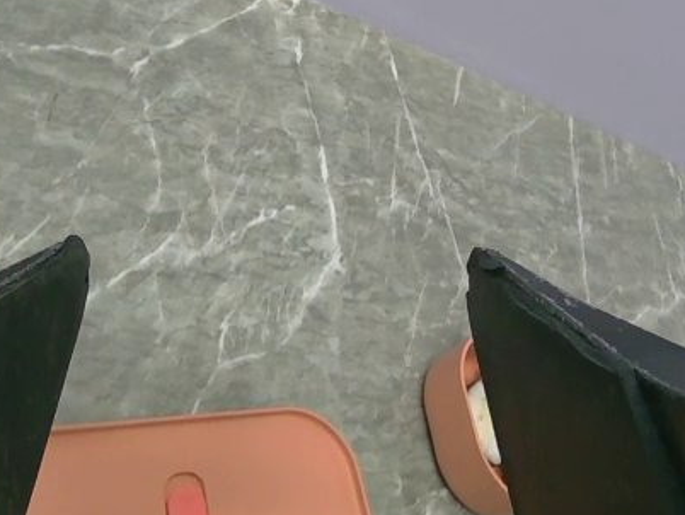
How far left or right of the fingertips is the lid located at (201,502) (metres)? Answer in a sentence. The left-right offset of the lid located at (201,502) with respect to the end effector is 0.039 m to the left.
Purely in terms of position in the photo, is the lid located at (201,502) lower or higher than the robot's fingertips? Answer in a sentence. The lid located at (201,502) is lower in the photo.
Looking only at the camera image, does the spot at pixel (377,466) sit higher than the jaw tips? No.
